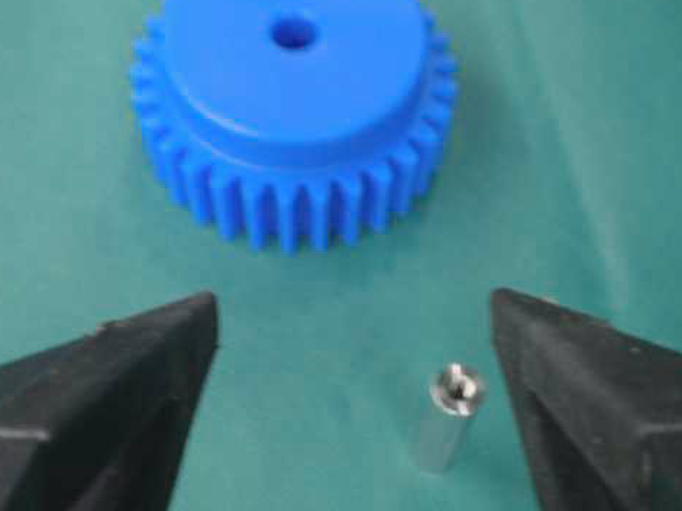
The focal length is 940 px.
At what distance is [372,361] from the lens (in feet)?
0.878

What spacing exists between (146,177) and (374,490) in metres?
0.124

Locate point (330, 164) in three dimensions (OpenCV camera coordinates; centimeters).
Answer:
(-0.3, -2.5, 25.9)

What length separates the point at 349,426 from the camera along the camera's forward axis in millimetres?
259

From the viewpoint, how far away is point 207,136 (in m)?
0.258

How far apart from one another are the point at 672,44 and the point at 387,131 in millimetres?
122

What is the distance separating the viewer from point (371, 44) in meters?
0.262

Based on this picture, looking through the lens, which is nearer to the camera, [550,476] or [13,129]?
[550,476]

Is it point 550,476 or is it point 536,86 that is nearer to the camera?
point 550,476

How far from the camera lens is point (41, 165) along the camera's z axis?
1.001 feet

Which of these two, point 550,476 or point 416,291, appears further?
point 416,291

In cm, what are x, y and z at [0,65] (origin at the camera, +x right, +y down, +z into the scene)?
(-11.5, -6.4, 32.2)

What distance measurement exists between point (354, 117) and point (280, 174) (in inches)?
1.03

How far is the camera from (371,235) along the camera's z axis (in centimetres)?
28.9

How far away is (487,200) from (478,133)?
0.085 ft

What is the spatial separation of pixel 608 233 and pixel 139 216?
0.475 ft

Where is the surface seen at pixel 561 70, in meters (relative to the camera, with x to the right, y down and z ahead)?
(0.074, -0.062, 0.315)

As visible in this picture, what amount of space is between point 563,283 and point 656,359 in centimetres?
17.3

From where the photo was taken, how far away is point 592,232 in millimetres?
285

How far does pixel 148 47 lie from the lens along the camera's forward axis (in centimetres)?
27.8

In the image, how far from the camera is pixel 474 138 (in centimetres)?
30.5
